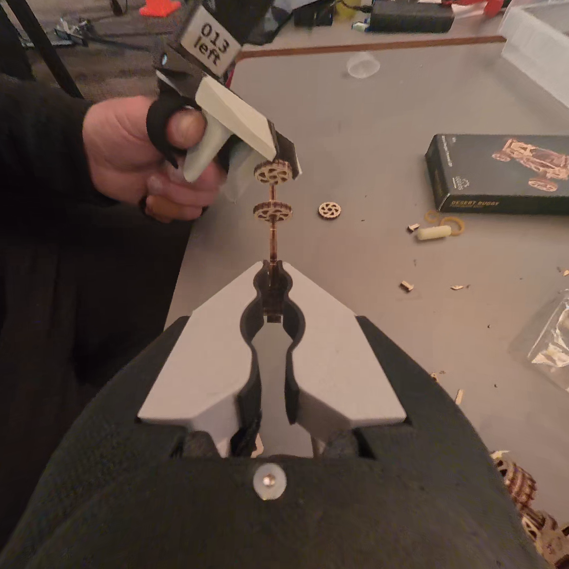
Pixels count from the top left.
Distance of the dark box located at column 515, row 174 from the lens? about 26.2 cm
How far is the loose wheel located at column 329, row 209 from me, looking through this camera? about 28.0 cm
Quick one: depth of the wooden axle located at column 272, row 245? about 15.1 cm
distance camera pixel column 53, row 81 about 192.5 cm
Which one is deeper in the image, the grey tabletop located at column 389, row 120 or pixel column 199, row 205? the grey tabletop located at column 389, row 120
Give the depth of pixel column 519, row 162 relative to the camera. about 27.0 cm
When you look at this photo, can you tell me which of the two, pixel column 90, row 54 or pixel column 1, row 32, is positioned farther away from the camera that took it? pixel column 90, row 54
